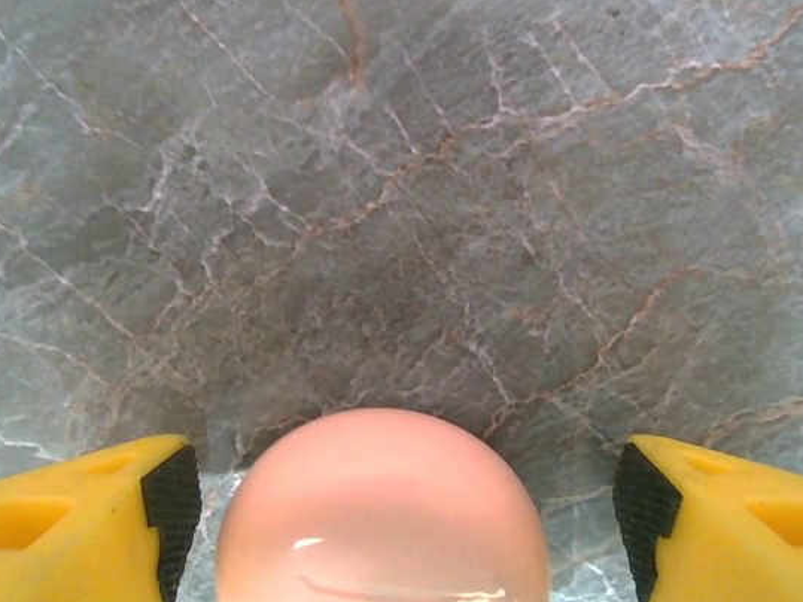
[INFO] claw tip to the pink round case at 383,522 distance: 2.0 centimeters.
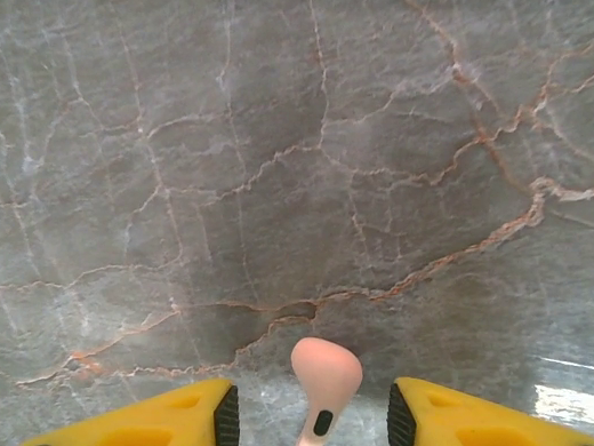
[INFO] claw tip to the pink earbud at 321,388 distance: 0.3 centimeters.
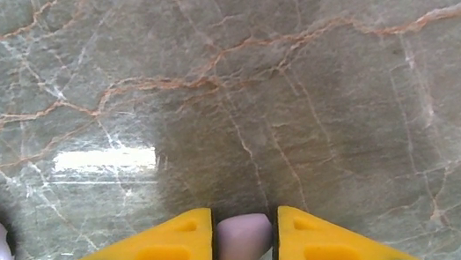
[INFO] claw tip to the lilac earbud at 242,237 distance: 0.6 centimeters.
